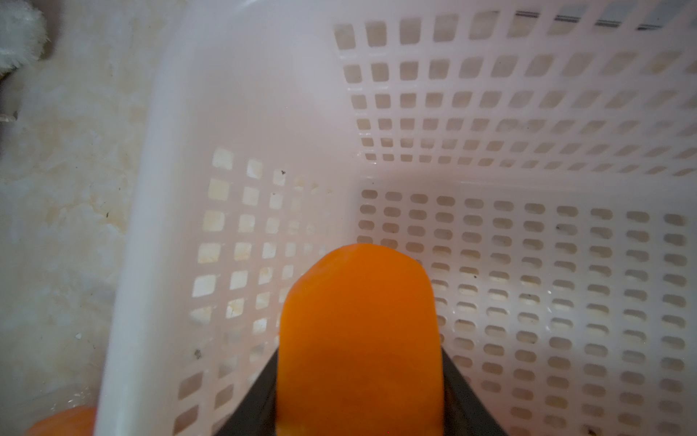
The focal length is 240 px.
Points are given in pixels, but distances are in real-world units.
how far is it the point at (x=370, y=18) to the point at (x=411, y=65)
0.022 m
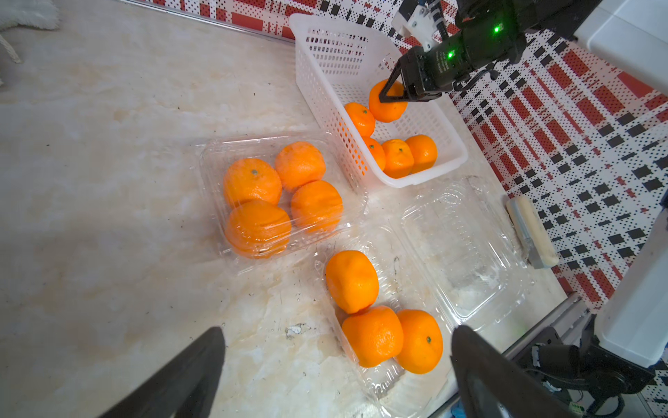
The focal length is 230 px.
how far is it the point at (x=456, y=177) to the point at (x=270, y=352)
0.553 m
